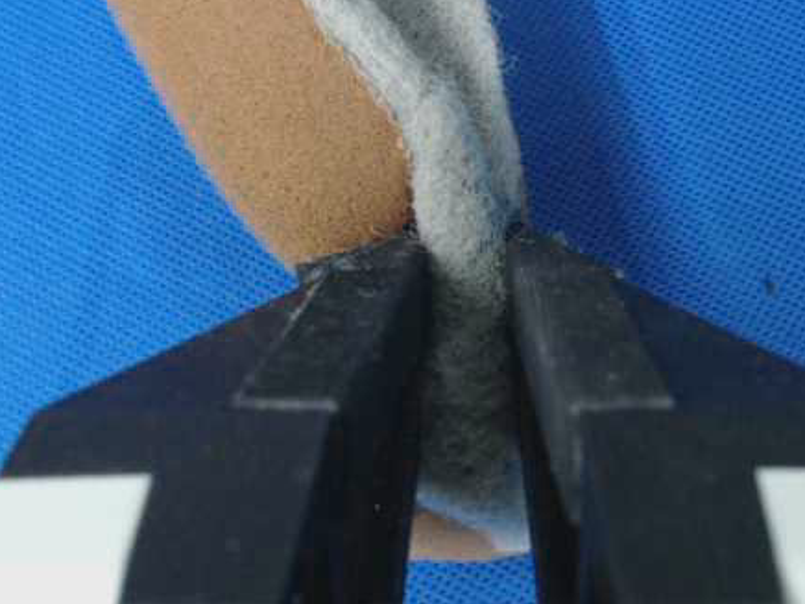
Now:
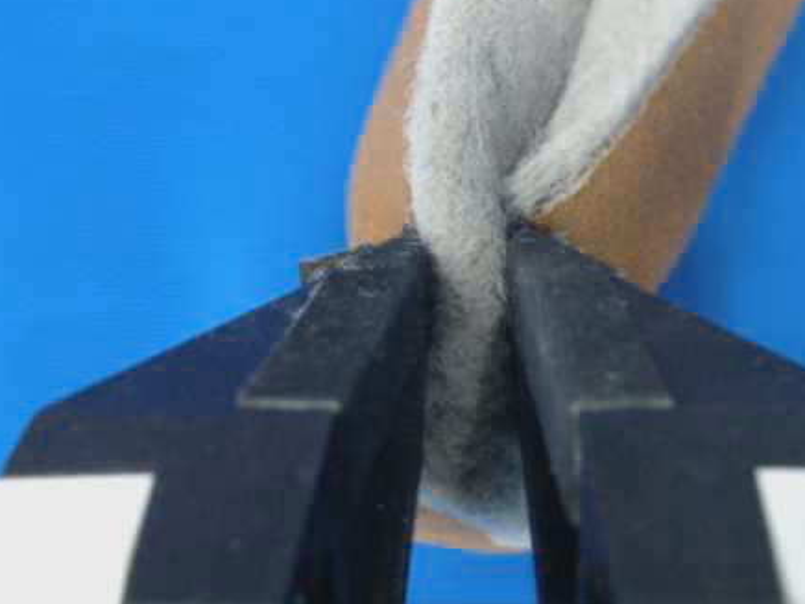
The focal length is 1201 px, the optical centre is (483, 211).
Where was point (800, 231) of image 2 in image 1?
[122, 255]
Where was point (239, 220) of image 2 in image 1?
out of view
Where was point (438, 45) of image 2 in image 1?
moved
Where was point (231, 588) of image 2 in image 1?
on the gripper
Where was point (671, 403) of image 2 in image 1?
on the gripper
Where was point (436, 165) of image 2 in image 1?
moved
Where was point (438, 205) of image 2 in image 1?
moved
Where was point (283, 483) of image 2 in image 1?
on the gripper
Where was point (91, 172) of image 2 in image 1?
out of view
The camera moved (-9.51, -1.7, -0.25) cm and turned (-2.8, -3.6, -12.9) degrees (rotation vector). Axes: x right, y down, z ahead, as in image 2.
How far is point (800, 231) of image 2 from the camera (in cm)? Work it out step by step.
Same point in image 1: (122, 255)
Lens distortion: small
Without the rotation = (122, 255) rotated by (2.8, 3.6, 12.9) degrees = (208, 124)
Parallax in x = 208 - 800 = -592 px
Pixels from centre = 208 - 483 = -275 px
Depth = (focal length · move right - pixels from centre · move ahead) / parallax = (1201 · (-9.51) - (-275) · (-0.25)) / (-592) = (-11421.51 - 68.75) / (-592) = -11490.26 / (-592) = 19.4 cm
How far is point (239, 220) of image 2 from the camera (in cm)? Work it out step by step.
Same point in image 1: out of view, so can't triangulate
Depth by eye ≈ 18.8 cm
